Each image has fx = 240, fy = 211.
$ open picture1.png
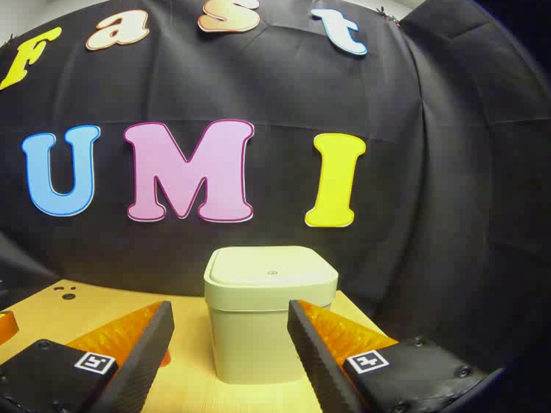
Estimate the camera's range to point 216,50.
20.4 inches

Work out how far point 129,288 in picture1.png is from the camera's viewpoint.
26.1 inches

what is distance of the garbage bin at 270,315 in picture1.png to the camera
11.7 inches

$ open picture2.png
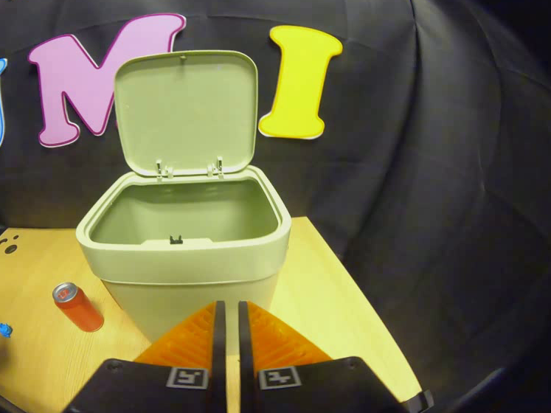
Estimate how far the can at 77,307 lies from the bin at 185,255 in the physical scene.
11.7 inches

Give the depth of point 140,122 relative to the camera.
10.3 inches

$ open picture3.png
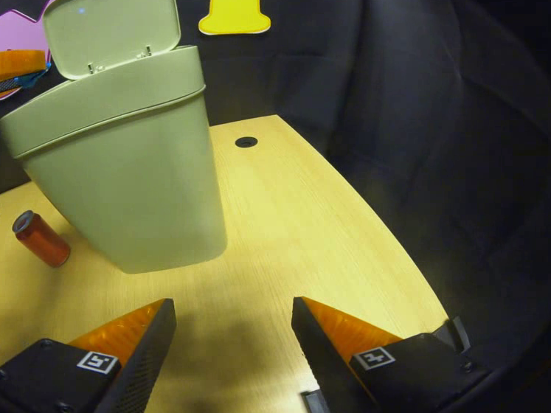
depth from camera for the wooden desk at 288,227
14.0 inches

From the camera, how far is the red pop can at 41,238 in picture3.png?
9.1 inches

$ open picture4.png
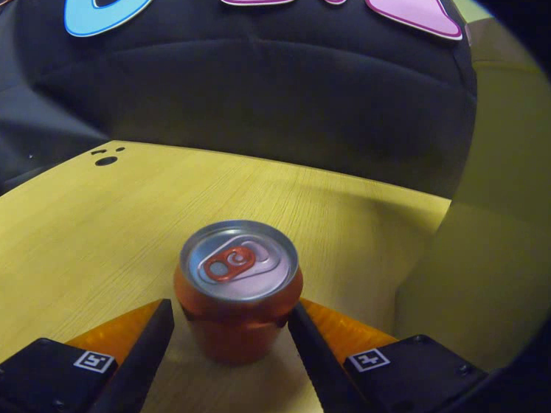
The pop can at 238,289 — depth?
3.3 inches

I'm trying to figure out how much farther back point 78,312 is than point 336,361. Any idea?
2.3 inches

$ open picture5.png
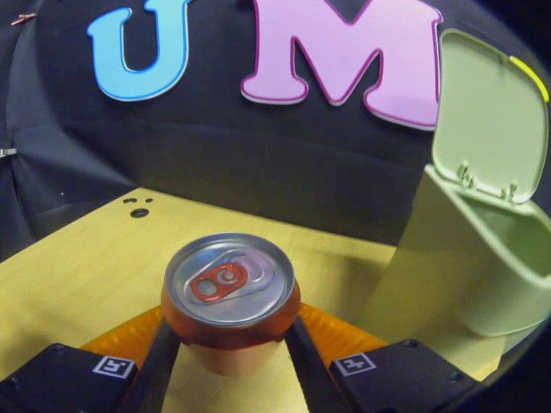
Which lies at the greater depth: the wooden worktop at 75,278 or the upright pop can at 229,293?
The wooden worktop

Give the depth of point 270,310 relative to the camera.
3.3 inches

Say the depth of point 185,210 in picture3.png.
8.9 inches

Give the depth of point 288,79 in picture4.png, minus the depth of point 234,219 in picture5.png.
-11.1 inches

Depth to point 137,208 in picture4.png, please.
11.3 inches

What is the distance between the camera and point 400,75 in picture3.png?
16.2 inches

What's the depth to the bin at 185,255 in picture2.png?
6.5 inches

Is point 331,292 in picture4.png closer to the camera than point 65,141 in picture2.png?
Yes

